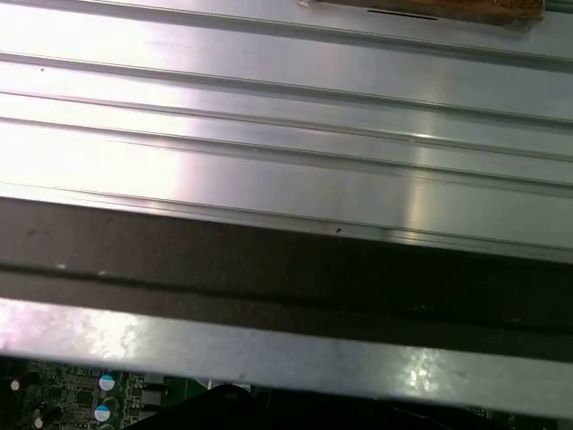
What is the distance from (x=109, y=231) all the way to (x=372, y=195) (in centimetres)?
19.5

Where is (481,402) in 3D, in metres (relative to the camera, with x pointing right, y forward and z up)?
(0.023, 0.041, -0.022)

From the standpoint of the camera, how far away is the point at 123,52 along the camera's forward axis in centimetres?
22.0

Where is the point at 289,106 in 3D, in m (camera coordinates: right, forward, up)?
(0.002, 0.221, 0.067)

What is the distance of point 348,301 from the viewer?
0.138 ft

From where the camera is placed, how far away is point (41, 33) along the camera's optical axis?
0.716ft

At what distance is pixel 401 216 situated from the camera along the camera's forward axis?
221 mm

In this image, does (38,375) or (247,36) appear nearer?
(38,375)

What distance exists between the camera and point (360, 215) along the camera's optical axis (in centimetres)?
22.1

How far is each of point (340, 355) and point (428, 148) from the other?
0.681 feet

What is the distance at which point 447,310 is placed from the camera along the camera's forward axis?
1.65 inches

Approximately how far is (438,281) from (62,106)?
24.2cm

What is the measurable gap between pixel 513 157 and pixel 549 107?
0.123 ft

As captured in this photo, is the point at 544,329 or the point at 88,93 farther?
the point at 88,93

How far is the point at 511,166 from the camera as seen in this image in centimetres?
22.2

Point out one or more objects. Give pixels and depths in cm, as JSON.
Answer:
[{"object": "case wall", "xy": [286, 355], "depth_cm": 4.1}]

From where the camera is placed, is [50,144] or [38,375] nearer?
[38,375]

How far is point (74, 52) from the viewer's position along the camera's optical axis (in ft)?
0.719
